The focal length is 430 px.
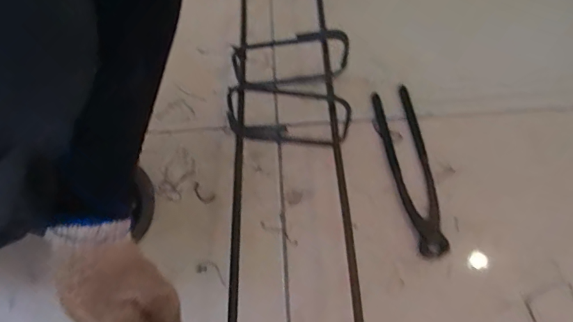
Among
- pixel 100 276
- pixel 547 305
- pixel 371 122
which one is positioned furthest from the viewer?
pixel 371 122

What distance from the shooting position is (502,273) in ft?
1.512

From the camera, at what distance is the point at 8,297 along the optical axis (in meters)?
0.473

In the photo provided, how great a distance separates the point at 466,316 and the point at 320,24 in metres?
0.373

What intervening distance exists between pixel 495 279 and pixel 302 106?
29.1 cm

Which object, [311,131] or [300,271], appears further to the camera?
[311,131]

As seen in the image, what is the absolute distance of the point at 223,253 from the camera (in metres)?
0.478

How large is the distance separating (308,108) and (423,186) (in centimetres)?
16.5

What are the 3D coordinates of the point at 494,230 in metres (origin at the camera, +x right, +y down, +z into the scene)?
(0.233, 0.078, 0.482)

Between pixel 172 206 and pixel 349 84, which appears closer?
pixel 172 206

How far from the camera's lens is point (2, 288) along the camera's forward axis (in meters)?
0.479

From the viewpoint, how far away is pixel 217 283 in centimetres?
46.6

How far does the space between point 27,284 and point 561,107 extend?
69.0 centimetres

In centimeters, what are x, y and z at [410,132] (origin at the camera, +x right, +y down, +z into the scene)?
(15.0, -3.4, 52.1)

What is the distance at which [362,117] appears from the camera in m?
0.544

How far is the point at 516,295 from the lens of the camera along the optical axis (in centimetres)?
45.3

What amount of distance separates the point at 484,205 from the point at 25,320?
52.1cm

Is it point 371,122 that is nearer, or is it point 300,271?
point 300,271

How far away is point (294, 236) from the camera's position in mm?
494

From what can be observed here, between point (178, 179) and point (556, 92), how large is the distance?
50.2 cm

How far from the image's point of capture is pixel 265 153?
20.94 inches

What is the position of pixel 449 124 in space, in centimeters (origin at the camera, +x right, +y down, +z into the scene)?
(21.0, -4.7, 55.6)

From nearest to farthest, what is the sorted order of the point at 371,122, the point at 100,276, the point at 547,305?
the point at 100,276, the point at 547,305, the point at 371,122
